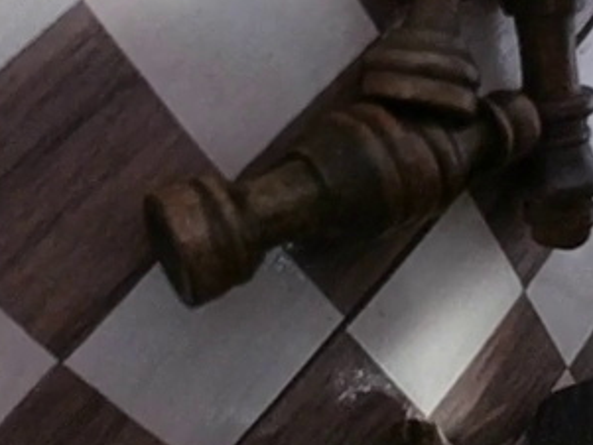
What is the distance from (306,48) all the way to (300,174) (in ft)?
0.063

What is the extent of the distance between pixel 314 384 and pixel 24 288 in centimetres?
4.5

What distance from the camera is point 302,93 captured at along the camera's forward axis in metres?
0.088

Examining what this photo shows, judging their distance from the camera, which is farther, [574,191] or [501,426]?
[501,426]

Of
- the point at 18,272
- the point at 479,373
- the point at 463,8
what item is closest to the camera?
the point at 18,272

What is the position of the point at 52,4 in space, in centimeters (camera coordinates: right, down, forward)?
(-2.8, -2.3, 6.9)

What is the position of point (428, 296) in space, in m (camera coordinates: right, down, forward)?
(0.021, 0.012, 0.108)

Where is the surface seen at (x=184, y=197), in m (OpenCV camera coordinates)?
(-0.012, -0.003, 0.071)

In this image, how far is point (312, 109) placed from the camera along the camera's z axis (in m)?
0.089

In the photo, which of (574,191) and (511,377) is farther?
(511,377)

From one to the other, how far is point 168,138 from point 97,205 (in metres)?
0.012

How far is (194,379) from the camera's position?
0.088 m

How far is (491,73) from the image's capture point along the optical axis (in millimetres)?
105

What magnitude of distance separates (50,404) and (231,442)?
2.7cm

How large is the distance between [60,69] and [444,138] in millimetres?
47

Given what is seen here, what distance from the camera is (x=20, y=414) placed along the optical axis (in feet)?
0.249

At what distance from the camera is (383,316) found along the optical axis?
0.340ft

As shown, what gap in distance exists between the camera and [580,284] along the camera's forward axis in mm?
132

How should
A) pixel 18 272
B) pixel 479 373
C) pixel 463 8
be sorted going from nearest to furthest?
pixel 18 272 < pixel 463 8 < pixel 479 373

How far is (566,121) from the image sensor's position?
9.7 centimetres

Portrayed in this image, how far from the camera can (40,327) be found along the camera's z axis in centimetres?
7.6

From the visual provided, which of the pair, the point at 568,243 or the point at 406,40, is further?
the point at 568,243
